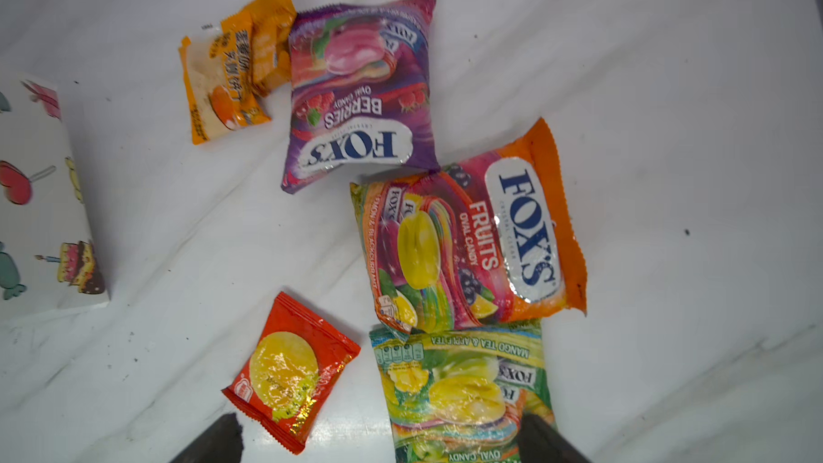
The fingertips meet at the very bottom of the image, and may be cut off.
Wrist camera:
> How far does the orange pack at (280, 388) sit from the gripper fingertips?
approx. 18.7 cm
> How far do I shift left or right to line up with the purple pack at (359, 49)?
left by 1.0 cm
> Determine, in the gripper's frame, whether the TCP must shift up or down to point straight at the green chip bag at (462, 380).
down
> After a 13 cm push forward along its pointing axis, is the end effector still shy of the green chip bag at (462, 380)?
no
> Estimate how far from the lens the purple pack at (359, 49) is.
approx. 23.9 cm
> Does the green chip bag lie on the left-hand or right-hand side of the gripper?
right
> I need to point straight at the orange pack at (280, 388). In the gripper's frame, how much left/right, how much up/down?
left by 7.8 cm, down by 11.9 cm
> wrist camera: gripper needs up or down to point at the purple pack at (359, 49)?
up
